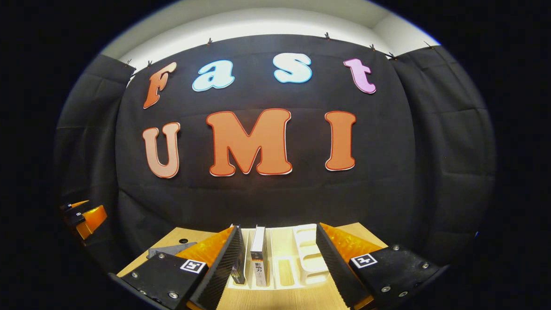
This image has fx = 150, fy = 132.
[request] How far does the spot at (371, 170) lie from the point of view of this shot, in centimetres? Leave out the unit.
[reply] 64.4
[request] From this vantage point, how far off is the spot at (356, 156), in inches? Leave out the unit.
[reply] 24.8
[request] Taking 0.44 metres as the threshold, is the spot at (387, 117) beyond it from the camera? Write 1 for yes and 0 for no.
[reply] 1
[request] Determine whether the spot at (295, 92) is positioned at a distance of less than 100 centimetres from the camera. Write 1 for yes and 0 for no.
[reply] 1
